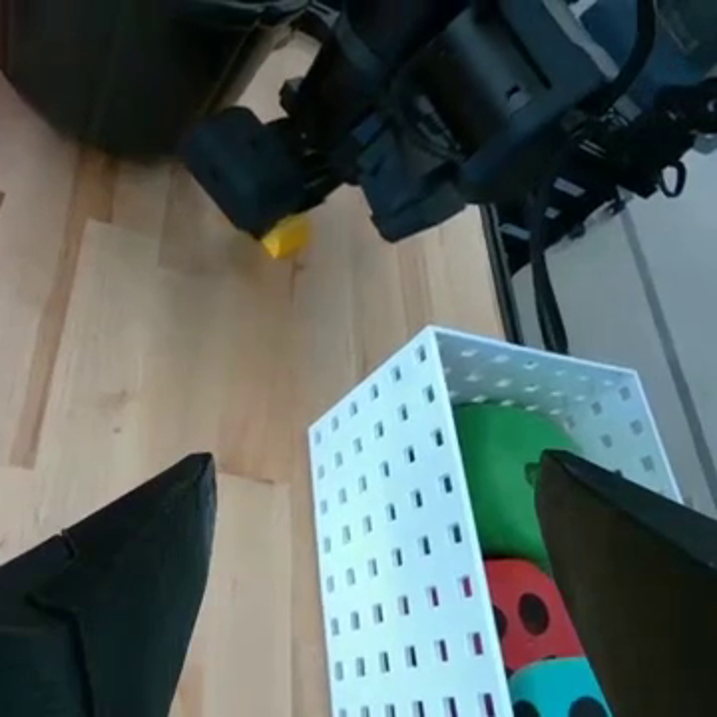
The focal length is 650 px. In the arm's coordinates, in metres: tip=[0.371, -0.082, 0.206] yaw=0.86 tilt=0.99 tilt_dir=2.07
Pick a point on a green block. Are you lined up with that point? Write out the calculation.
Green block: pixel (506, 437)
Going straight down, the gripper lands at: (105, 648)
Offset right in the picture ≈ 0.168 m
Offset up in the picture ≈ 0.102 m
Picture right, in the arm's axes = (cos(yaw), sin(yaw)) = (cos(0.86), sin(0.86)) = (0.652, 0.758)
Picture up, in the arm's axes = (-sin(yaw), cos(yaw)) = (-0.758, 0.652)
Move = offset right × picture right + offset up × picture up = 0.168 × (0.652, 0.758) + 0.102 × (-0.758, 0.652) = (0.032, 0.194) m
Target = tip + move = (0.371, -0.082) + (0.032, 0.194) = (0.403, 0.112) m
Distance to move = √(0.032² + 0.194²) = 0.197 m
Lined up (within 0.02 m)? 0.197 ≥ 0.02, so no
